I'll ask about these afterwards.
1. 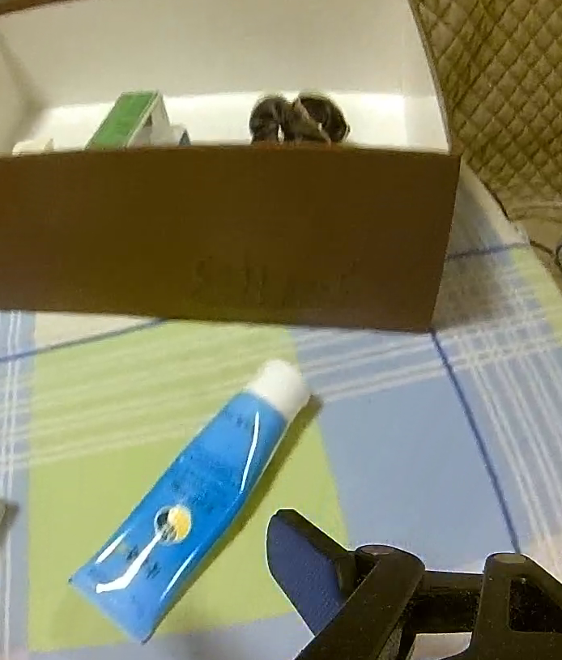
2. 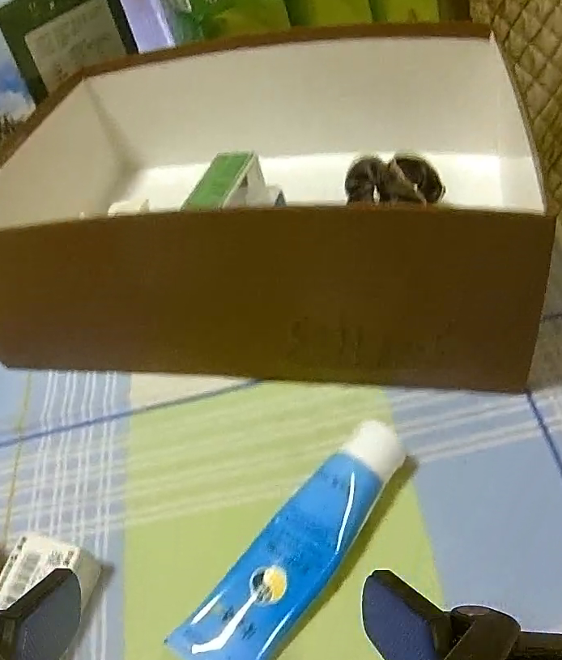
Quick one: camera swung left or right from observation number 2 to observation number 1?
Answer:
right
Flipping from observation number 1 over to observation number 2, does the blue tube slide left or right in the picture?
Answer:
right
